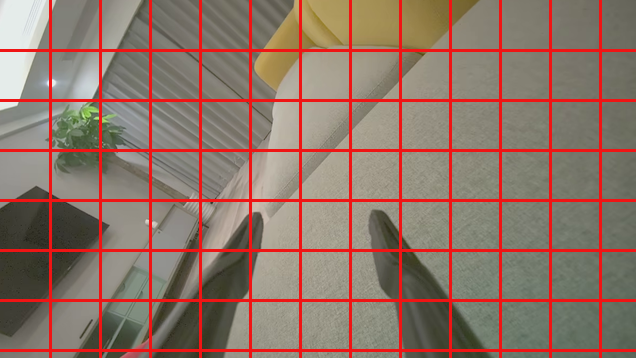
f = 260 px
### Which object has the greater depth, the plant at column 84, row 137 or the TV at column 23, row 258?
plant

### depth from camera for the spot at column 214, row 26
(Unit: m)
3.30

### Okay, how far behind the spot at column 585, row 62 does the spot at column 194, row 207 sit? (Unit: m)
3.18

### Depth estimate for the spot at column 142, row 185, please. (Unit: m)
3.38

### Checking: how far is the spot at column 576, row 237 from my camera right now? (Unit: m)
0.13

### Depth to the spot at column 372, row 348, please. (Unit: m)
0.17

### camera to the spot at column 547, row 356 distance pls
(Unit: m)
0.11

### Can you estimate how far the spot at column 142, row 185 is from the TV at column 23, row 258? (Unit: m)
1.62

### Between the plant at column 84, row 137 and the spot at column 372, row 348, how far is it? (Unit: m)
3.68

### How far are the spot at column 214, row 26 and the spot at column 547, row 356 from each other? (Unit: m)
3.97

